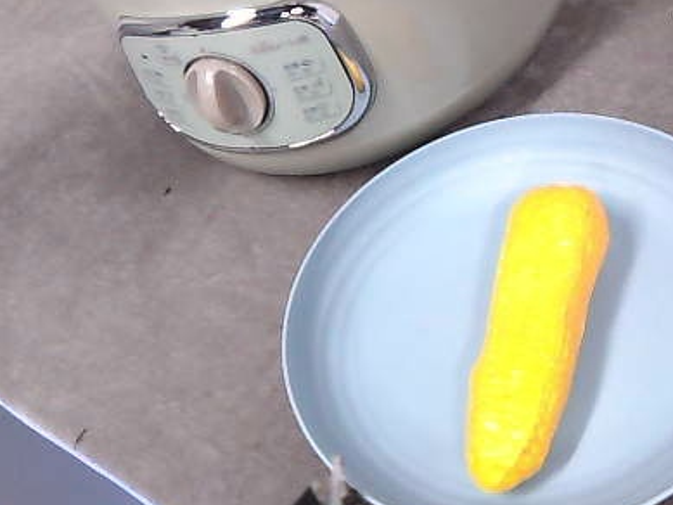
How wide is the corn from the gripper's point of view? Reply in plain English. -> 1.4in or so.
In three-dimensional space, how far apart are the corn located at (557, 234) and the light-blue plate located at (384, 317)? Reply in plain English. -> ~3.5in
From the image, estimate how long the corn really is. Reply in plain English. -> I'd guess 5.0in.
